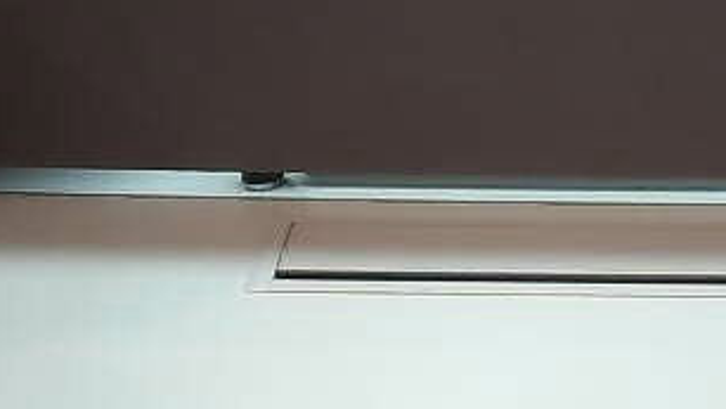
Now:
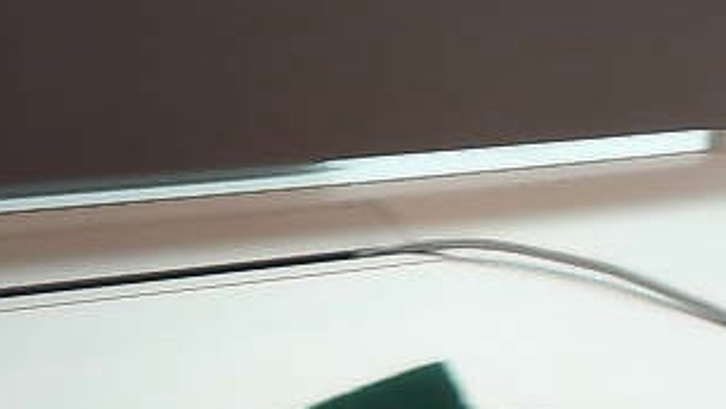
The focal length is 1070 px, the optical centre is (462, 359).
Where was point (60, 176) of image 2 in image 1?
[570, 172]
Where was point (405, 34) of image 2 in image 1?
out of view
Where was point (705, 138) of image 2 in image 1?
out of view
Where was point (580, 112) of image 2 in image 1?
out of view
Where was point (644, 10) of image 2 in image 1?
out of view
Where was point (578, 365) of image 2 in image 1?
out of view
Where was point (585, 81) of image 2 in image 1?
out of view
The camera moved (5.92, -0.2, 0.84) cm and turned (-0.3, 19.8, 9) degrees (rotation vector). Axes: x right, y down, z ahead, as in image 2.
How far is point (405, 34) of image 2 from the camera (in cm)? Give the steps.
In image 1: out of view, so can't triangulate
Depth by eye ≈ 69.0 cm
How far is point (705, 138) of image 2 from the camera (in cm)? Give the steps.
In image 1: out of view, so can't triangulate
Depth by eye ≈ 85.6 cm
